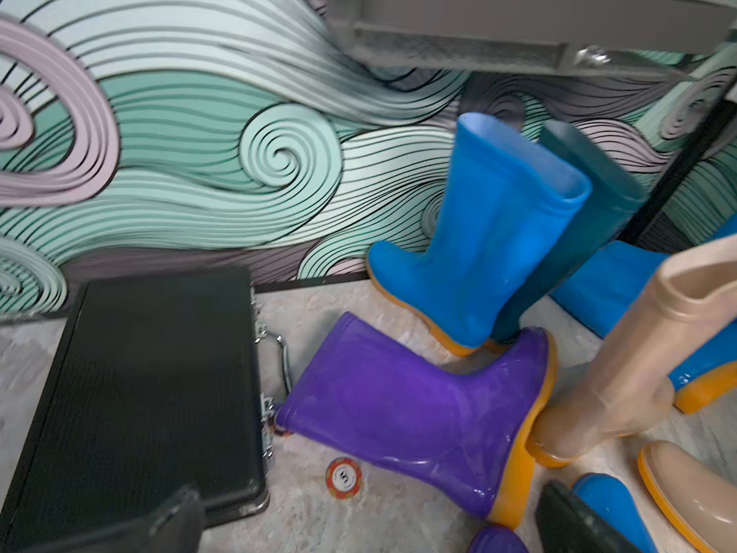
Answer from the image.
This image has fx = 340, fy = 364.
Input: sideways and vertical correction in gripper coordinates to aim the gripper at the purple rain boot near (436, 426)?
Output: Right 7 cm, then down 21 cm.
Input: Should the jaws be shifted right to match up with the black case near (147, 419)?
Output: No.
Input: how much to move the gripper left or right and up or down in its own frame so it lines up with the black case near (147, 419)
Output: Left 22 cm, then down 16 cm.
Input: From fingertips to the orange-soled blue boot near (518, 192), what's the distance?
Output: Around 31 cm.
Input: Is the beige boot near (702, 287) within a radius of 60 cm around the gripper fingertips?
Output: Yes.
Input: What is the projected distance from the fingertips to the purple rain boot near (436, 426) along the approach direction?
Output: Around 22 cm.
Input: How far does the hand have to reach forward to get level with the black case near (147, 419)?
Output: Around 19 cm.
